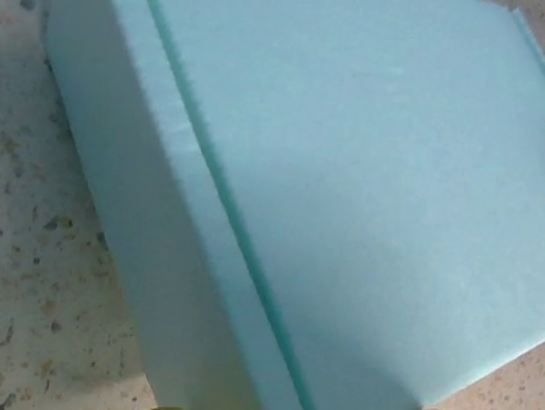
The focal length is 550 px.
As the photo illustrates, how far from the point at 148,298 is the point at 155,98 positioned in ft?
0.134

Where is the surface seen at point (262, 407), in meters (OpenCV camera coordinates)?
(-0.002, 0.029, 0.077)

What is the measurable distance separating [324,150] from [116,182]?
42 mm

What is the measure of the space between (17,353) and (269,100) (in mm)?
74

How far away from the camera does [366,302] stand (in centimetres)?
9.5

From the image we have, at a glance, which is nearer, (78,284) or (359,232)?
(359,232)

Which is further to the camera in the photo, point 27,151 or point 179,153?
point 27,151

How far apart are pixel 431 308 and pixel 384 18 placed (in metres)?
0.074

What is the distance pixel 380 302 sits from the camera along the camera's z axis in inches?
3.81

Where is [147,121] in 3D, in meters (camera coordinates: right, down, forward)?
(-0.020, -0.014, 0.091)

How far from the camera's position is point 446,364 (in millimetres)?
99

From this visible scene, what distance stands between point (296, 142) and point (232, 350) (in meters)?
0.041

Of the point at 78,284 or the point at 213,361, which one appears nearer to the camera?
the point at 213,361

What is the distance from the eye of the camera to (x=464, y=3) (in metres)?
0.165

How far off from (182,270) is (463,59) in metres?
0.104

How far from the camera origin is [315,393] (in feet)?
0.268

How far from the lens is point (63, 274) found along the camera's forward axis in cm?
12.3

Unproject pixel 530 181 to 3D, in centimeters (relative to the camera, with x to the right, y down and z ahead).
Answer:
(7.0, -0.6, 14.5)

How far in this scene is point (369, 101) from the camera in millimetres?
120

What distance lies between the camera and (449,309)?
0.106 m

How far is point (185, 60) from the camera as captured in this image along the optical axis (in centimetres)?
9.6
